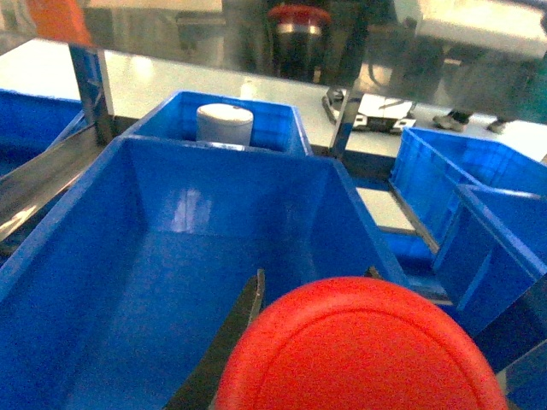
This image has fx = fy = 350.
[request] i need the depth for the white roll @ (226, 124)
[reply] 32.7 inches or so.
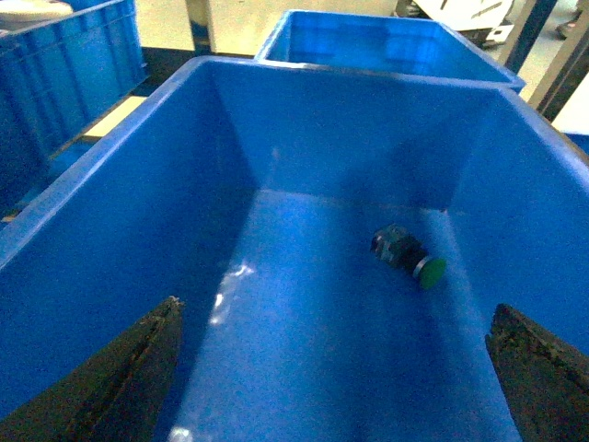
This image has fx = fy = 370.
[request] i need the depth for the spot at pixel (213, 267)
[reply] 15.7 inches or so.
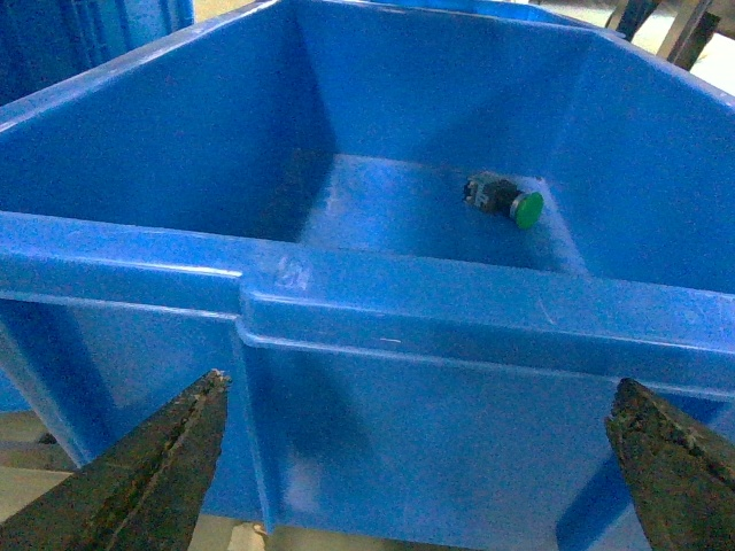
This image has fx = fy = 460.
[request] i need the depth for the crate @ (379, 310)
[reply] 3.9 inches or so.
